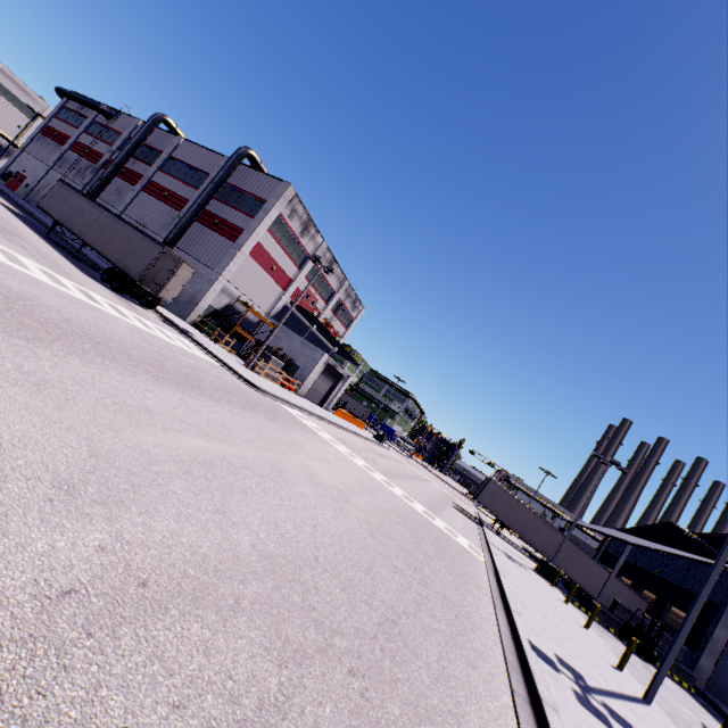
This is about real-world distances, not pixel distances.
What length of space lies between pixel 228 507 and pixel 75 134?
190 feet

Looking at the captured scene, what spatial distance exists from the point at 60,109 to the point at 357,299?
45307 mm

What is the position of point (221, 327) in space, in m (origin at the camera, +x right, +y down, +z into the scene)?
(-13.31, -3.45, 33.94)

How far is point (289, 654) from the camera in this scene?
393 cm

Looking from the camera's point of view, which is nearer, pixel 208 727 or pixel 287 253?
pixel 208 727

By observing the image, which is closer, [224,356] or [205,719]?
[205,719]

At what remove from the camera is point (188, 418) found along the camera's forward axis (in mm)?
9016

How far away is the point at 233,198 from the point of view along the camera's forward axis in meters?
33.5

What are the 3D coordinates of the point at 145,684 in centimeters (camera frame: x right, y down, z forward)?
(-164, 240, 272)

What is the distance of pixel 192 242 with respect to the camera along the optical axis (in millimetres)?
32938

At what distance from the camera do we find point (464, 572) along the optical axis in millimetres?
12758

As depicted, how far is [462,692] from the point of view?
5.46 meters

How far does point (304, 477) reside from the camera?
10.8 metres

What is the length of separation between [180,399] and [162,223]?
3212 centimetres

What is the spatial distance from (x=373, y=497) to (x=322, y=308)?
3369cm

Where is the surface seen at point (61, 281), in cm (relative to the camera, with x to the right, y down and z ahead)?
(-1206, -329, 1453)

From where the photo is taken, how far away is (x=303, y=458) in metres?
13.0

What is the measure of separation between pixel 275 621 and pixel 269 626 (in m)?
0.15

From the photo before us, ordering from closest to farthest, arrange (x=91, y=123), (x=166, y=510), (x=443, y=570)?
(x=166, y=510), (x=443, y=570), (x=91, y=123)

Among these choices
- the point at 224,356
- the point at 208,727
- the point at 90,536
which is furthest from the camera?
the point at 224,356

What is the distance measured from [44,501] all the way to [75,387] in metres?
3.60

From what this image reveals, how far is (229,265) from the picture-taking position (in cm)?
3078
